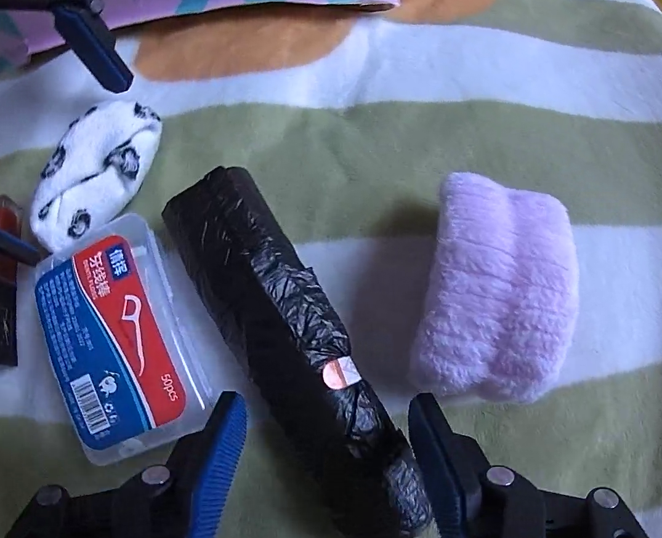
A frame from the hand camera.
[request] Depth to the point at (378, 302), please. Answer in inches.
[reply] Roughly 5.6 in.
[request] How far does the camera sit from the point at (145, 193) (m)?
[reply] I'd say 0.148 m.
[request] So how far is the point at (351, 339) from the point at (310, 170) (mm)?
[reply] That's roughly 71 mm.
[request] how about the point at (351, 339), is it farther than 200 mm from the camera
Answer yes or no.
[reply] no
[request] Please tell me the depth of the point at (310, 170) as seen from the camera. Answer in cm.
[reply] Maybe 15.5 cm.
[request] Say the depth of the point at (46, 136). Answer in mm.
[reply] Approximately 155 mm.
